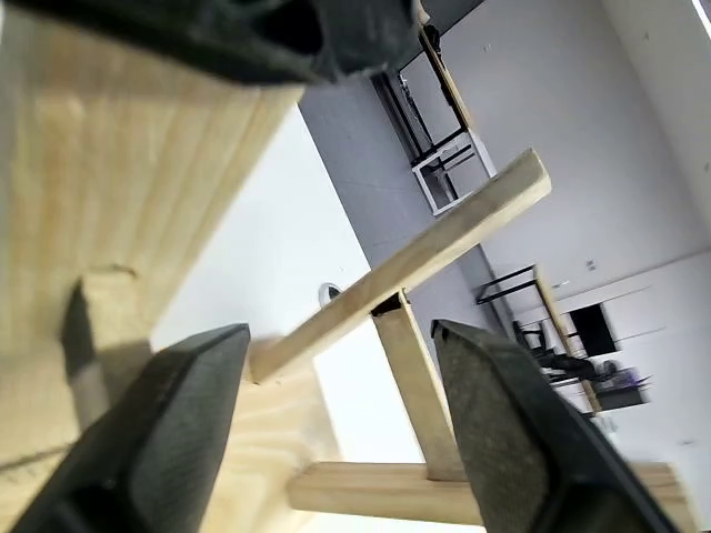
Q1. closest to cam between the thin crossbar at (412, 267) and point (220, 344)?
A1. point (220, 344)

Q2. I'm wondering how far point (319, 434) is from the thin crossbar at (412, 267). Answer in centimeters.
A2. 18.5 cm

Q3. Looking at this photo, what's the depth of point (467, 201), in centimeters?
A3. 14.8 cm

